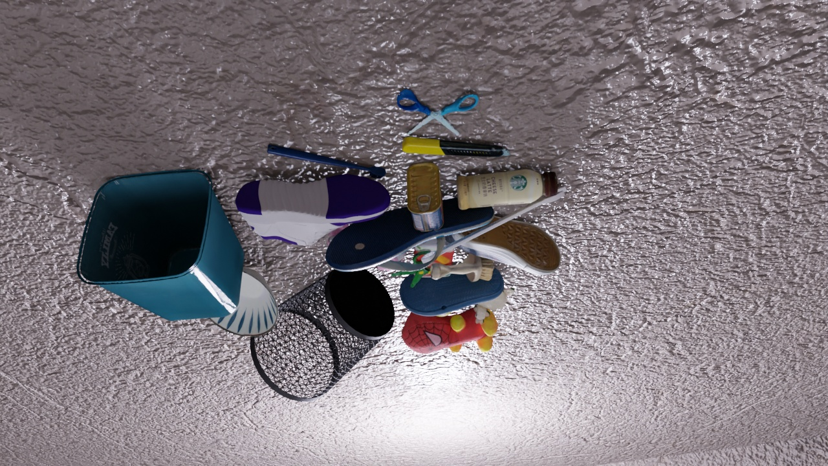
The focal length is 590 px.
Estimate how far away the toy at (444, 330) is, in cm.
135.4
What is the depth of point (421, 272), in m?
1.145
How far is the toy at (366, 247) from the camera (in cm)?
109.5
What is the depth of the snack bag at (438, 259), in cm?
115.3
